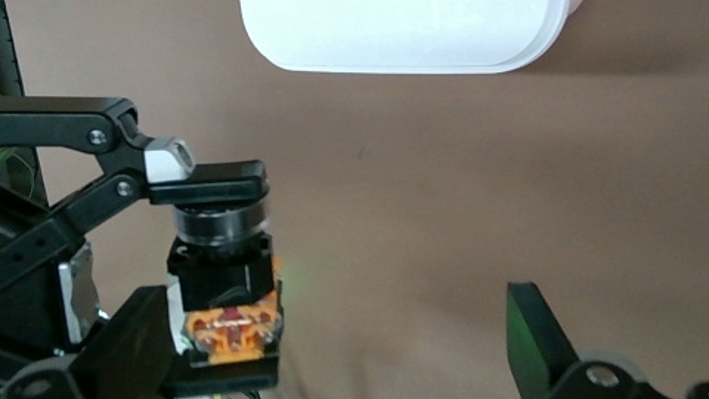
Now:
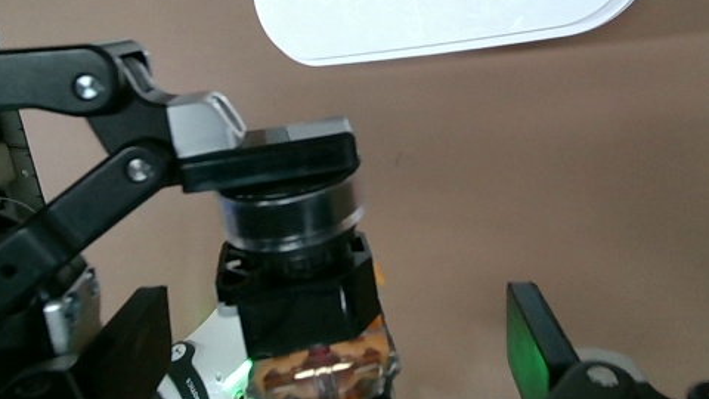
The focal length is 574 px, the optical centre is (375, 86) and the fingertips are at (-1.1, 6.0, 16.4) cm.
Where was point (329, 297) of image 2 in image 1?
[238, 277]
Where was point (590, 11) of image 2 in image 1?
[509, 56]
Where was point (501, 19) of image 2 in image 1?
[440, 53]
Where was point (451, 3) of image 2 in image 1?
[401, 34]
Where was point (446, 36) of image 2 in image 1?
[396, 60]
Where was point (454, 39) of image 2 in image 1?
[402, 63]
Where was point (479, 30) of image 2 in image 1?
[422, 59]
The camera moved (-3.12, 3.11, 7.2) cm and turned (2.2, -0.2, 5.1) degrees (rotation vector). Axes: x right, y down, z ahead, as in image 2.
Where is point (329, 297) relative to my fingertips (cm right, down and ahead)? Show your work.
In image 1: (238, 277)
Lens distortion: small
With the camera's turn undone = (238, 277) rotated by (-2.2, 0.2, -5.1) degrees = (257, 313)
Disparity in x = 257 - 329 = -72 px
Pixels from centre = 257 - 375 = -118 px
Depth = (focal length * move right - pixels from centre * move ahead) / disparity = (574 * (-3.12) - (-118) * 7.2) / (-72) = (-1790.88 - (-849.6)) / (-72) = -941.28 / (-72) = 13.1 cm
Right of the camera = (x - centre x) * depth / focal length = (329 - 375) * 13.1 / 574 = -1.0 cm
Down from the camera = (y - centre y) * depth / focal length = (297 - 86) * 13.1 / 574 = 4.8 cm
Offset = (right, down, depth) - fingertips = (-1.0, 4.8, 13.1) - (-1.1, 6.0, 16.4) = (0.1, -1.2, -3.3) cm
Between the fingers? maybe
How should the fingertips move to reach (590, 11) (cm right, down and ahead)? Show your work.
In image 1: (509, 56)
Lens distortion: small
With the camera's turn undone = (509, 56) rotated by (-2.2, 0.2, -5.1) degrees = (509, 66)
Disparity in x = 509 - 590 = -81 px
Pixels from centre = 509 - 375 = 134 px
Depth = (focal length * move right - pixels from centre * move ahead) / disparity = (574 * (-3.12) - 134 * 7.2) / (-81) = (-1790.88 - 964.8) / (-81) = -2755.68 / (-81) = 34.0 cm
Right of the camera = (x - centre x) * depth / focal length = (590 - 375) * 34.0 / 574 = 12.7 cm
Down from the camera = (y - centre y) * depth / focal length = (11 - 86) * 34.0 / 574 = -4.4 cm
Offset = (right, down, depth) - fingertips = (12.7, -4.4, 34.0) - (-1.1, 6.0, 16.4) = (13.8, -10.4, 17.6) cm
Between the fingers? no
